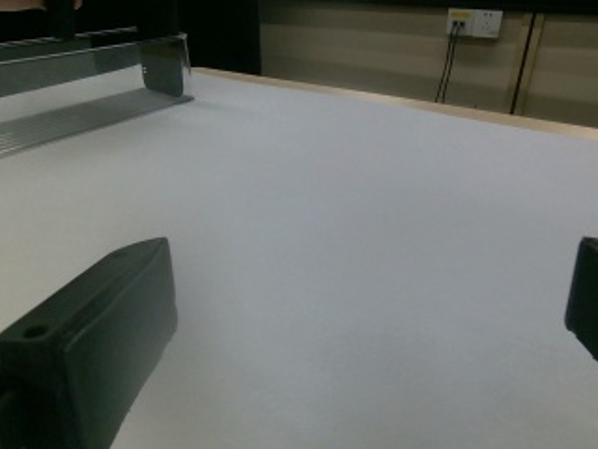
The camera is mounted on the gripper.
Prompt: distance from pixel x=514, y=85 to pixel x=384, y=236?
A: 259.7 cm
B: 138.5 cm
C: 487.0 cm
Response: B

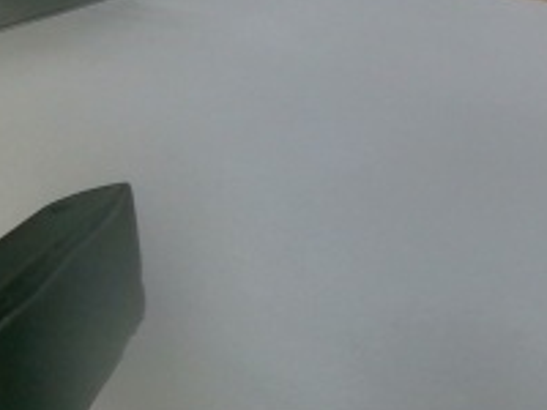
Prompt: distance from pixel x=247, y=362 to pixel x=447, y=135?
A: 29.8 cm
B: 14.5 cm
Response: B

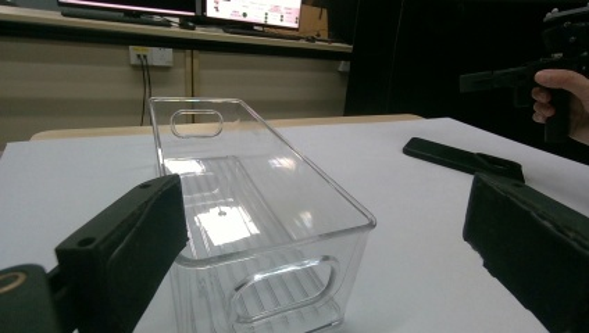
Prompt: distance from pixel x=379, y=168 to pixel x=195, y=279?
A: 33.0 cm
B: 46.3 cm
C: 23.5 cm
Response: A

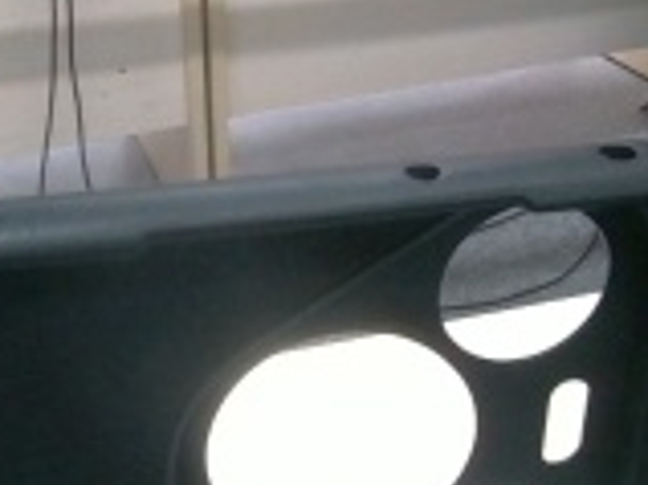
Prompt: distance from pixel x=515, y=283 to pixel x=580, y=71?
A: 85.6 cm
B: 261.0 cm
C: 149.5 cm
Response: A

